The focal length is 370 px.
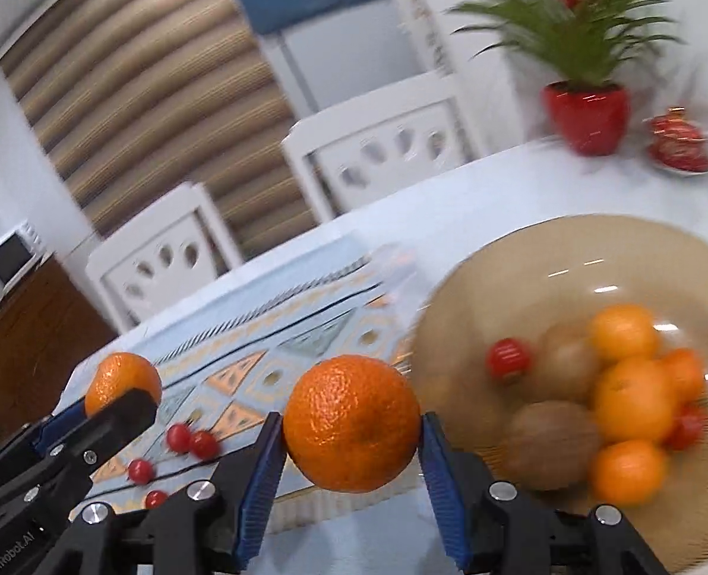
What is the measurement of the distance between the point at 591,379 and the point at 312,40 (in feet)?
3.624

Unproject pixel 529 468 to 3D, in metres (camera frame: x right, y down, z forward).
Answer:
(0.096, 0.095, 0.164)

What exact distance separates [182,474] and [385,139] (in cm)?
63.5

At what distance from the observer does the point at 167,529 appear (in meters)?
0.055

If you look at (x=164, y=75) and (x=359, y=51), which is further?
(x=164, y=75)

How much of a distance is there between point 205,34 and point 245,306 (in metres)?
1.607

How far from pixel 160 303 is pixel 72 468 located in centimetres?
74.9

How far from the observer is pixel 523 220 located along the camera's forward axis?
0.413 m

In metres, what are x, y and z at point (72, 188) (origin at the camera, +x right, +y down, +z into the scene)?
(-1.502, -0.590, 1.503)

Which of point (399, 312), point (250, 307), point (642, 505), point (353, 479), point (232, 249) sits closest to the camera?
point (353, 479)

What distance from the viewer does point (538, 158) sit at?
1.772 feet

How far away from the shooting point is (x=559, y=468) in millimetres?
155

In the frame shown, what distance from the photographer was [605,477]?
0.140m

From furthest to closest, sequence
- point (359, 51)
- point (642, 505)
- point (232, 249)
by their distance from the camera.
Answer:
1. point (359, 51)
2. point (232, 249)
3. point (642, 505)

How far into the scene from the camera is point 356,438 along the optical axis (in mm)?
99

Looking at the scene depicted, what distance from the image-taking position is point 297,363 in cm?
34.2

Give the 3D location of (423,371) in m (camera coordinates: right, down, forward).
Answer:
(0.045, 0.053, 0.227)

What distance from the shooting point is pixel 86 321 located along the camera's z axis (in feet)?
5.169

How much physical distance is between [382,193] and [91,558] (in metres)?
0.698

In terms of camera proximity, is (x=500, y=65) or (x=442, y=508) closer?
(x=442, y=508)

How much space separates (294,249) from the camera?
58.8 cm

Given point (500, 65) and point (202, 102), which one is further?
point (202, 102)

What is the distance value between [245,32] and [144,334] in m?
1.516
